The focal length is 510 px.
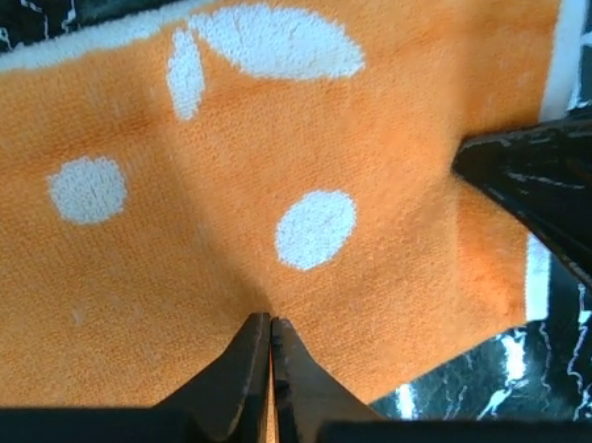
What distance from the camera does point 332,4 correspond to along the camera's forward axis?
0.448 feet

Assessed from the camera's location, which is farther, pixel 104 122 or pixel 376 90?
pixel 376 90

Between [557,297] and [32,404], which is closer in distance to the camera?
[32,404]

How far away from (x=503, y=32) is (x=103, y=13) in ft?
0.372

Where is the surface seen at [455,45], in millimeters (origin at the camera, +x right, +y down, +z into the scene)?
(46, -51, 155)

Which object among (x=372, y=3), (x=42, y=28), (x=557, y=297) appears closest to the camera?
(x=42, y=28)

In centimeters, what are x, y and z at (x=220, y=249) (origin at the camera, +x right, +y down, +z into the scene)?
(-2.2, 0.8, 14.5)

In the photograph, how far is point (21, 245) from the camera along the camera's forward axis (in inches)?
4.91

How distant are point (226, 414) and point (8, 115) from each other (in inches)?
3.41

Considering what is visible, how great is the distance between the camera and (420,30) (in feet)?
0.489

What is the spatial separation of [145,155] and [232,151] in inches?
0.89

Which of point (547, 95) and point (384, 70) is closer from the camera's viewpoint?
point (384, 70)

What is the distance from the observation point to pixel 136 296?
140 mm

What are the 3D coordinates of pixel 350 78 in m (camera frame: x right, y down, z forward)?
(0.015, -0.039, 0.144)

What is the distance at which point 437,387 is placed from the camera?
0.718ft

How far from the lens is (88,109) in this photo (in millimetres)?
122

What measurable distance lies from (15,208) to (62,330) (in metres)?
0.035

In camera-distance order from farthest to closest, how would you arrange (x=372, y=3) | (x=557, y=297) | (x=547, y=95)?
1. (x=557, y=297)
2. (x=547, y=95)
3. (x=372, y=3)

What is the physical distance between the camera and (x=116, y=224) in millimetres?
132

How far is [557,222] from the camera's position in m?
0.152

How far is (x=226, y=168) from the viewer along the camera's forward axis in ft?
0.455

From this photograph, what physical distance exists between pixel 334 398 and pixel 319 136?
8.3 centimetres

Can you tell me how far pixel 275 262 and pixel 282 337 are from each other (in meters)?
0.037
